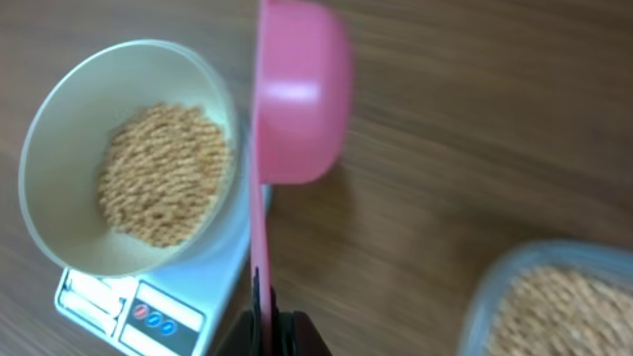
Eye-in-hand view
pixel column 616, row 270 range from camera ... 0.233 m.
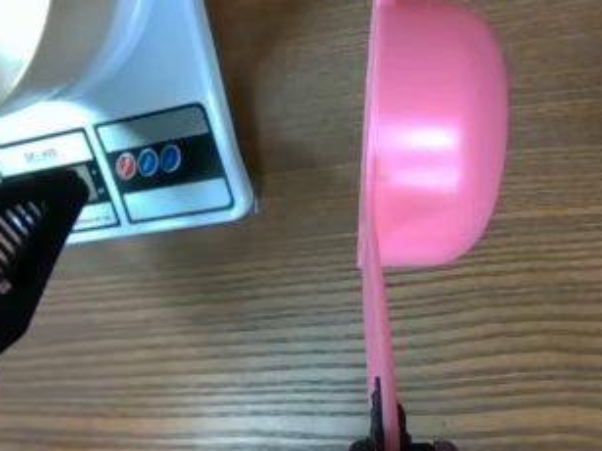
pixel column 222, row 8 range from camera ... 0.330 m.
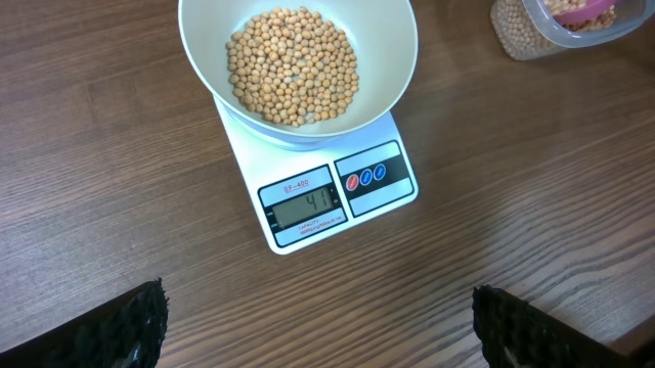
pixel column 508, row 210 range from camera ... 0.357 m.
